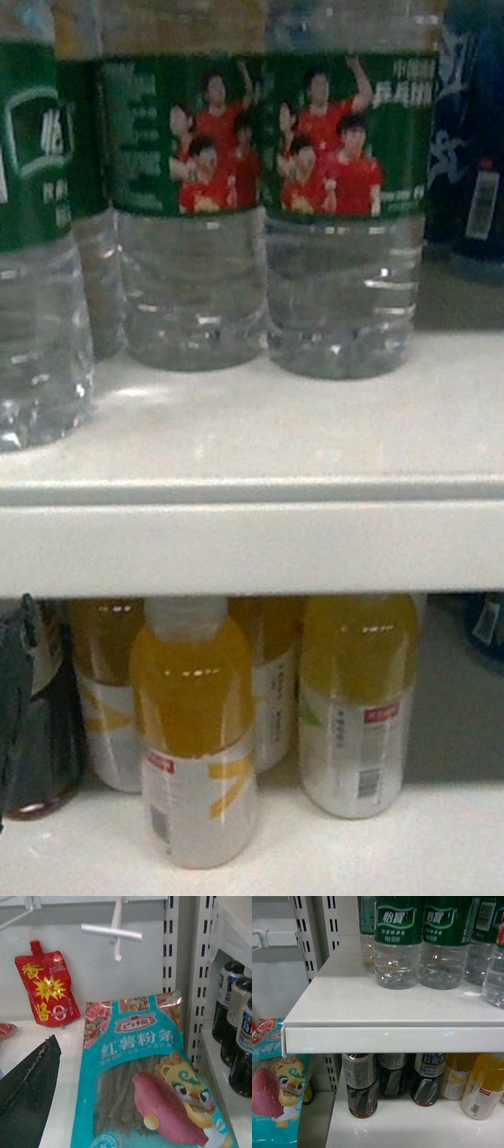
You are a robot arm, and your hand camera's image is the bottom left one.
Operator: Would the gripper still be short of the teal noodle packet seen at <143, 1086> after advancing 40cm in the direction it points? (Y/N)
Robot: N.
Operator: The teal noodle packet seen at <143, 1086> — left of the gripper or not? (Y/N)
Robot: Y.
